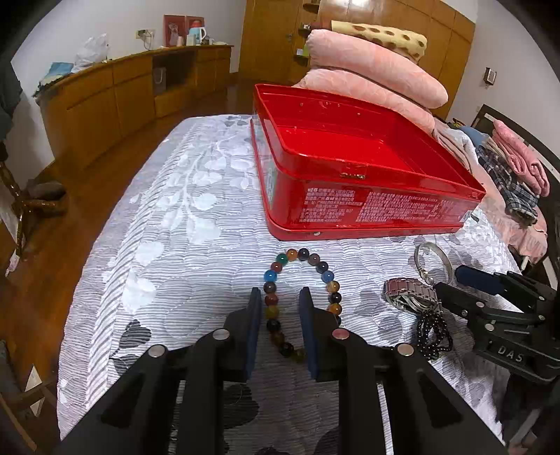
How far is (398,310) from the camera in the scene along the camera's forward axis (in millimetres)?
130

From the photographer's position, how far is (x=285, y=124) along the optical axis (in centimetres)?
29.3

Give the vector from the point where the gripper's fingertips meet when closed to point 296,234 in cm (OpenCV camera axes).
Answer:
(1.2, -3.8, 1.9)

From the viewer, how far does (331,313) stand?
93 millimetres

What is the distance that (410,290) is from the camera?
12.8 centimetres

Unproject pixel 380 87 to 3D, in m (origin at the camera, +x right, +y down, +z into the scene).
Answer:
(0.412, -0.621, 0.650)

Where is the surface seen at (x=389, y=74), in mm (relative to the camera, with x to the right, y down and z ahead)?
(433, -647, 581)

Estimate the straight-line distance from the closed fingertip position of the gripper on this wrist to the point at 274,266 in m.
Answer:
0.019

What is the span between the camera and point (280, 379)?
9.4 centimetres

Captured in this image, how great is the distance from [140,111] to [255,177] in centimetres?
158.7

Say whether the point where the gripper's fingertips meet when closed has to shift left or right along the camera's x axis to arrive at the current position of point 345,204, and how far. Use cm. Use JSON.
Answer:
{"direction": "right", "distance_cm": 4.3}

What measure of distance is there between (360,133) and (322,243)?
26.7 centimetres

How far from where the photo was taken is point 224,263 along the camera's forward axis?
0.135m

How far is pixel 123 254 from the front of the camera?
0.123 m

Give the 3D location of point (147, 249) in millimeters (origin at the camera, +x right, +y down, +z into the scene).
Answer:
(-92, 8, 130)

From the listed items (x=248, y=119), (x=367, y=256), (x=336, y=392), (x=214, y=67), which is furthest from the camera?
(x=214, y=67)

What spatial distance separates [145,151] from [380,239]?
1.383 metres

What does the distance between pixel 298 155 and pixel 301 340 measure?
9.9cm

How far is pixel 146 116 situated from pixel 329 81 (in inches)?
52.18

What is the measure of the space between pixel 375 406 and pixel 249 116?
0.374 m

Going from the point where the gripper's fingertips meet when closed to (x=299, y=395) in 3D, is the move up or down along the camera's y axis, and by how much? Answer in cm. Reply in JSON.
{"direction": "down", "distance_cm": 4.6}

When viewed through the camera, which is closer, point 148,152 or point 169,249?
point 169,249

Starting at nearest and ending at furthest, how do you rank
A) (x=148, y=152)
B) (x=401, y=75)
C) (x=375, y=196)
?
1. (x=375, y=196)
2. (x=401, y=75)
3. (x=148, y=152)

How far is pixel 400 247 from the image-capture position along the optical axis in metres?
0.170

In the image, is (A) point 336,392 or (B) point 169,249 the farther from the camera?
(B) point 169,249

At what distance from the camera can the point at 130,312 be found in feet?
0.330
